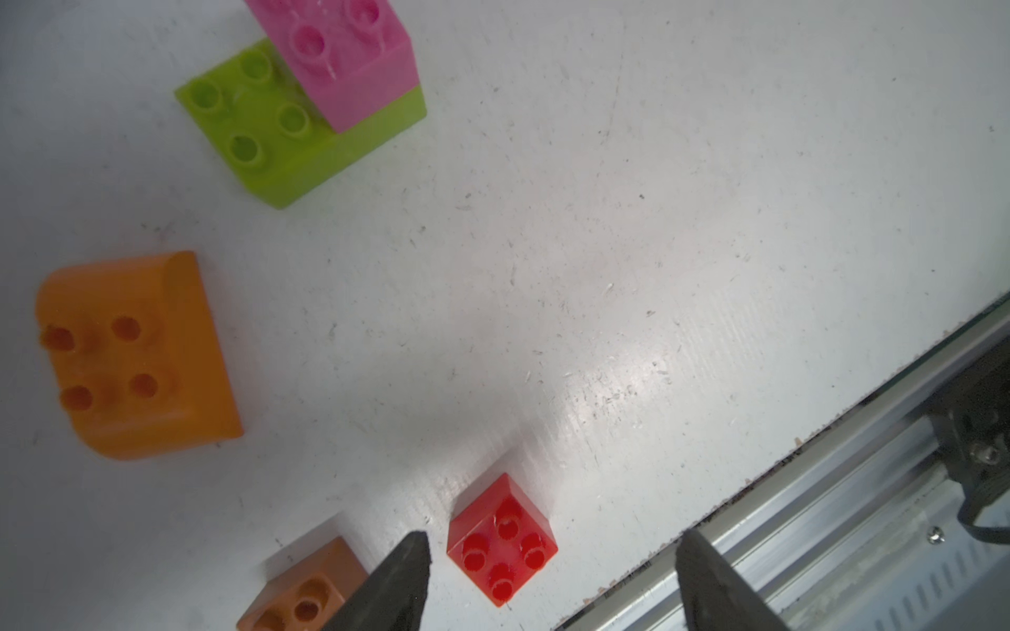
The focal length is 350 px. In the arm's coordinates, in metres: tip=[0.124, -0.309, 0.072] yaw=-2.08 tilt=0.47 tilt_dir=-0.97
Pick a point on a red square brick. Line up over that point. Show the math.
Red square brick: at (503, 537)
Spot straight below the gripper: (506, 457)
Gap right in the image ~ -0.005 m
Gap up in the image ~ -0.020 m
Image right, in the arm's axes = (cos(yaw), sin(yaw)) = (cos(-2.08), sin(-2.08)) = (-0.487, -0.873)
Image up, in the arm's axes = (-sin(yaw), cos(yaw)) = (0.873, -0.487)
Move = gap right * image right + gap up * image up = -0.005 * (-0.487, -0.873) + (-0.020) * (0.873, -0.487) = (-0.015, 0.014) m
New position = tip + move = (0.124, -0.309) + (-0.015, 0.014) = (0.109, -0.295) m
Length of the move = sqrt((-0.015)**2 + 0.014**2) = 0.021 m
Lined up before moving (within 0.02 m)? 0.021 >= 0.02, so no
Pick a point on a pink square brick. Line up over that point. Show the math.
Pink square brick: at (350, 60)
Spot straight below the gripper: (506, 457)
Gap right in the image ~ -0.049 m
Gap up in the image ~ 0.124 m
Image right, in the arm's axes = (cos(yaw), sin(yaw)) = (cos(-2.08), sin(-2.08)) = (-0.487, -0.873)
Image up, in the arm's axes = (-sin(yaw), cos(yaw)) = (0.873, -0.487)
Move = gap right * image right + gap up * image up = -0.049 * (-0.487, -0.873) + 0.124 * (0.873, -0.487) = (0.132, -0.018) m
New position = tip + move = (0.124, -0.309) + (0.132, -0.018) = (0.256, -0.327) m
Length of the move = sqrt(0.132**2 + (-0.018)**2) = 0.133 m
Lined up before moving (within 0.02 m)? 0.133 >= 0.02, so no
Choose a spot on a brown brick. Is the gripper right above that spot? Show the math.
Brown brick: at (305, 590)
Spot straight below the gripper: (506, 457)
Gap right in the image ~ -0.072 m
Gap up in the image ~ -0.030 m
Image right, in the arm's axes = (cos(yaw), sin(yaw)) = (cos(-2.08), sin(-2.08)) = (-0.487, -0.873)
Image up, in the arm's axes = (-sin(yaw), cos(yaw)) = (0.873, -0.487)
Move = gap right * image right + gap up * image up = -0.072 * (-0.487, -0.873) + (-0.030) * (0.873, -0.487) = (0.009, 0.077) m
New position = tip + move = (0.124, -0.309) + (0.009, 0.077) = (0.133, -0.232) m
Length of the move = sqrt(0.009**2 + 0.077**2) = 0.078 m
Lined up (within 0.02 m)? 0.078 >= 0.02, so no
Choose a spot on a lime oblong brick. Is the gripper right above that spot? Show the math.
Lime oblong brick: at (263, 125)
Spot straight below the gripper: (506, 457)
Gap right in the image ~ -0.079 m
Gap up in the image ~ 0.114 m
Image right, in the arm's axes = (cos(yaw), sin(yaw)) = (cos(-2.08), sin(-2.08)) = (-0.487, -0.873)
Image up, in the arm's axes = (-sin(yaw), cos(yaw)) = (0.873, -0.487)
Move = gap right * image right + gap up * image up = -0.079 * (-0.487, -0.873) + 0.114 * (0.873, -0.487) = (0.138, 0.013) m
New position = tip + move = (0.124, -0.309) + (0.138, 0.013) = (0.262, -0.296) m
Length of the move = sqrt(0.138**2 + 0.013**2) = 0.139 m
Lined up (within 0.02 m)? 0.139 >= 0.02, so no
